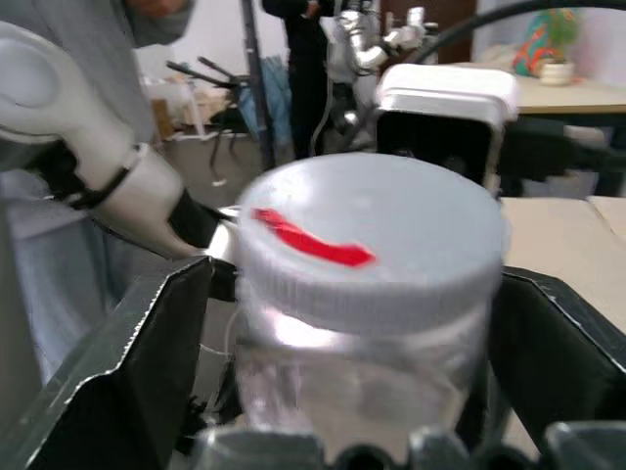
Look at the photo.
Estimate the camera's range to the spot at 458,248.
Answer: ~0.070 meters
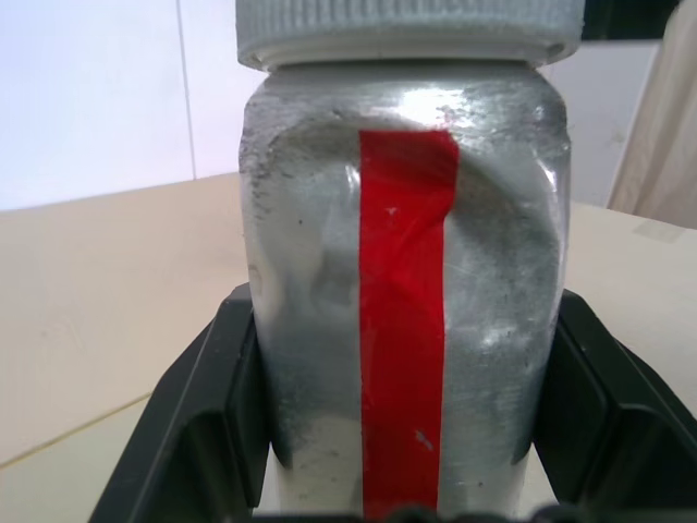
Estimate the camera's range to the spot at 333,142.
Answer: ~0.056 meters
